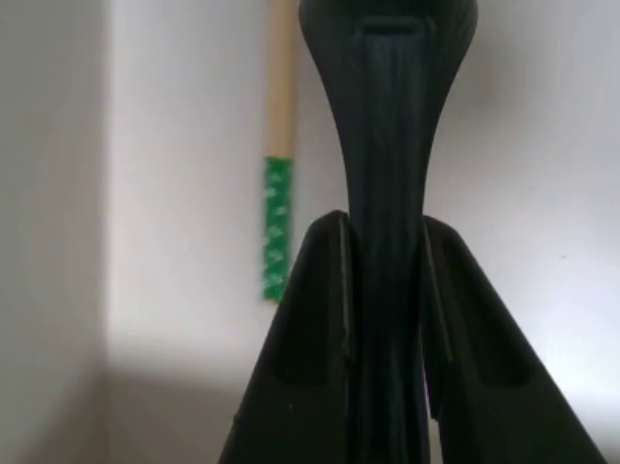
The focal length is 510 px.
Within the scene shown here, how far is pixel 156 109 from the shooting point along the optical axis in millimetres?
268

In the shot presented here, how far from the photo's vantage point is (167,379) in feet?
0.948

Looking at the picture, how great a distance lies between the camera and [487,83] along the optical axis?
0.233 meters

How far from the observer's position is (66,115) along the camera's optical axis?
9.81 inches

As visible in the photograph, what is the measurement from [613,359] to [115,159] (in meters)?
0.272

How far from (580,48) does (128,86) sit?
0.220 meters

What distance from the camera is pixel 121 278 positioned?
28.7 centimetres

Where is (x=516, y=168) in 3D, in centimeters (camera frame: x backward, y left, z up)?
(-23.6, -9.9, 3.0)

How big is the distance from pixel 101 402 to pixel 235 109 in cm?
18.4

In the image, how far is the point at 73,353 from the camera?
27.0 cm

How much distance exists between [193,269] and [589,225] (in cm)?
20.1

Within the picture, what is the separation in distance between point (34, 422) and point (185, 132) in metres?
0.159

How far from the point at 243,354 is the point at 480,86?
0.599 feet

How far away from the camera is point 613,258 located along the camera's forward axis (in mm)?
232

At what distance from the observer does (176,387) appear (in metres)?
0.288

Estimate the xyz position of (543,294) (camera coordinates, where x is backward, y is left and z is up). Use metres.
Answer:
(-0.241, -0.114, -0.030)

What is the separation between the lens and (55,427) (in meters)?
0.263

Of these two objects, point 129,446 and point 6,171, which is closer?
point 6,171

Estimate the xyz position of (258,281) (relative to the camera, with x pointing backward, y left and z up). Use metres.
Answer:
(-0.269, 0.026, -0.026)
